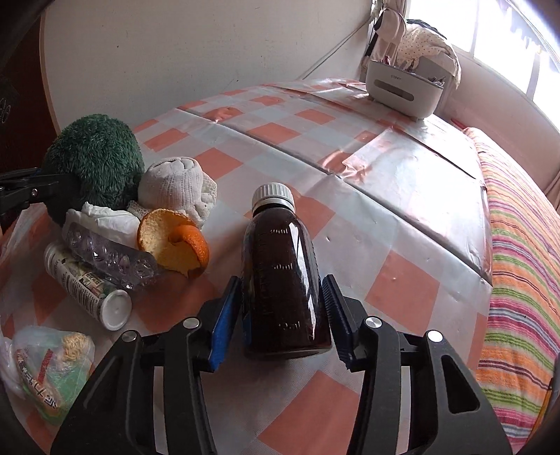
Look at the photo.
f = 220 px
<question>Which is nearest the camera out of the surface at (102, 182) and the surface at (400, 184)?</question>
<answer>surface at (102, 182)</answer>
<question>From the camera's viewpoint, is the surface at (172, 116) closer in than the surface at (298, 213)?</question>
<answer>No.</answer>
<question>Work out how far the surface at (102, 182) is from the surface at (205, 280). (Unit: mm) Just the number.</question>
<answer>105</answer>
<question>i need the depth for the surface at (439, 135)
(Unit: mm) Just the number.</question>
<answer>384</answer>
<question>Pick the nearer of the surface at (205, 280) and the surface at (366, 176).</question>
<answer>surface at (205, 280)</answer>
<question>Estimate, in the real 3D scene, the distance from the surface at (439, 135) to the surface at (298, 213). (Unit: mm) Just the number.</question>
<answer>478</answer>
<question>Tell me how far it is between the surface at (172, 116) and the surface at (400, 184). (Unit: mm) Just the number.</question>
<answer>382</answer>
